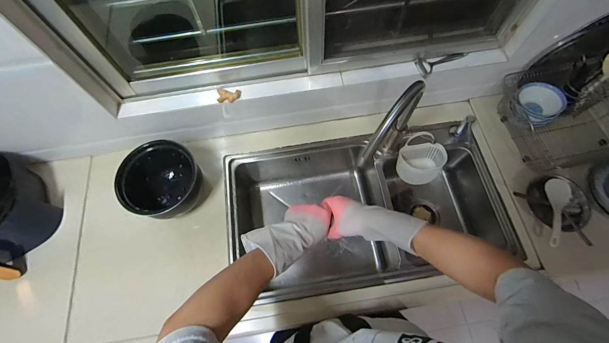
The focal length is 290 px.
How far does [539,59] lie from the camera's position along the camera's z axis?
857 mm

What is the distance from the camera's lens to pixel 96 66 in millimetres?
693

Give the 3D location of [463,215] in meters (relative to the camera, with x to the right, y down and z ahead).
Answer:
(0.539, 0.148, 0.997)

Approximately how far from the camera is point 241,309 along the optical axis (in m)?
0.436

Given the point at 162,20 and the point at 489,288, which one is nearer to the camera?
the point at 489,288

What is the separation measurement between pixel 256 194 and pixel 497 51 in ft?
2.861

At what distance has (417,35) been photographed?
0.899 metres

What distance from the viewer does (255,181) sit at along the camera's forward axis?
1.074 metres

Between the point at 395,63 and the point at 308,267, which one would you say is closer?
the point at 395,63

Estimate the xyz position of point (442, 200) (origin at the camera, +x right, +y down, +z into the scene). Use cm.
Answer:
(49.0, 10.1, 104.3)

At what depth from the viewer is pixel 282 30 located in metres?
1.315

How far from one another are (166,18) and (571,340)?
3.879ft

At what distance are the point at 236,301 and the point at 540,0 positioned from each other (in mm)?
940

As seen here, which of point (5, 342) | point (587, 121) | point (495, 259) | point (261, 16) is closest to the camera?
point (495, 259)

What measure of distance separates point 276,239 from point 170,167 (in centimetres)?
50.0

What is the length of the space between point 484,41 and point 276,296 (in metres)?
0.880

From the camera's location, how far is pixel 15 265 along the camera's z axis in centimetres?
81.5

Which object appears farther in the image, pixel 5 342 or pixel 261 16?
pixel 261 16

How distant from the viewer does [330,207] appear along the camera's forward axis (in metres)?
0.624

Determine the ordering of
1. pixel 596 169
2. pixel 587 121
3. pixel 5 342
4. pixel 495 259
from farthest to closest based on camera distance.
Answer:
pixel 587 121, pixel 596 169, pixel 5 342, pixel 495 259

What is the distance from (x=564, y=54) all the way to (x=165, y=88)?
118.8 cm

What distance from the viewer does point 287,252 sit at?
53.2 centimetres

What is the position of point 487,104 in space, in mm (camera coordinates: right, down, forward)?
(604, -221, 972)
